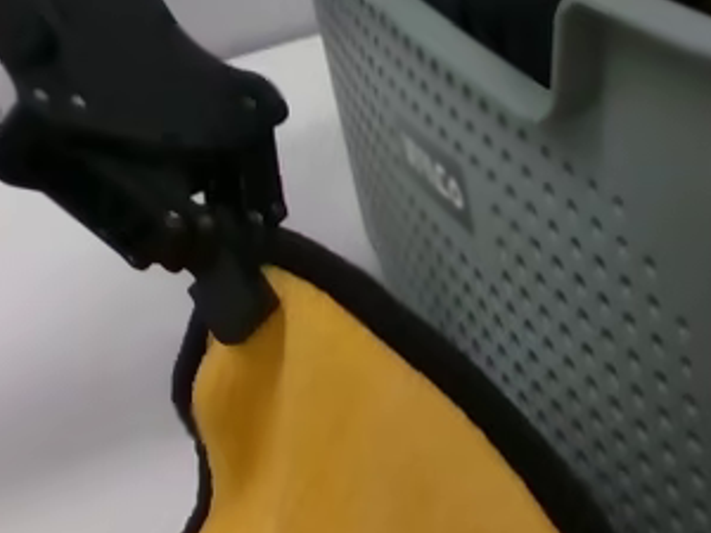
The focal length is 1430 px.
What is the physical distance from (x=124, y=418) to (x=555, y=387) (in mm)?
202

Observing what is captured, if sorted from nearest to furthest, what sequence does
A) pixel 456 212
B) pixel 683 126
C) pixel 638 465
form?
pixel 683 126
pixel 638 465
pixel 456 212

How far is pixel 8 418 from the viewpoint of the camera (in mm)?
545

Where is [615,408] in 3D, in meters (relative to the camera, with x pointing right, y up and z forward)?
(0.065, -0.035, 0.357)

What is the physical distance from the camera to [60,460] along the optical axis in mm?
518

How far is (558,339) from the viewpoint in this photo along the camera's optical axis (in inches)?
14.62

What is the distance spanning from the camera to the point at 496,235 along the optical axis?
0.39 m

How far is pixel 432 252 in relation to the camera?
0.45 meters

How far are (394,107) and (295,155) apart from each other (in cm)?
23.6

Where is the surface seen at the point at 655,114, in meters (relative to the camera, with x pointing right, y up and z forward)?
(0.059, 0.030, 0.282)

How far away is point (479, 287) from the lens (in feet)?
1.37

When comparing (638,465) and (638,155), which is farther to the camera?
(638,465)

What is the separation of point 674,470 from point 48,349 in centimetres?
30.9

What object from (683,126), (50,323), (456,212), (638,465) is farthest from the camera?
(50,323)

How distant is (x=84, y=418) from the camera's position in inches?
21.10

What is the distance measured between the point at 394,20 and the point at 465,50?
0.04 m

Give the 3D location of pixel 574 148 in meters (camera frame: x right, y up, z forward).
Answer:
(0.049, 0.027, 0.319)

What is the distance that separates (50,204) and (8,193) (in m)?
0.03

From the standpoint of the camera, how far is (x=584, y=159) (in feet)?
1.04

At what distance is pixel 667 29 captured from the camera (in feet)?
0.85

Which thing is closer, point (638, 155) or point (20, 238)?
point (638, 155)

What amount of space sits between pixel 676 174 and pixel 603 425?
10.1 cm

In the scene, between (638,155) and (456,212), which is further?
(456,212)
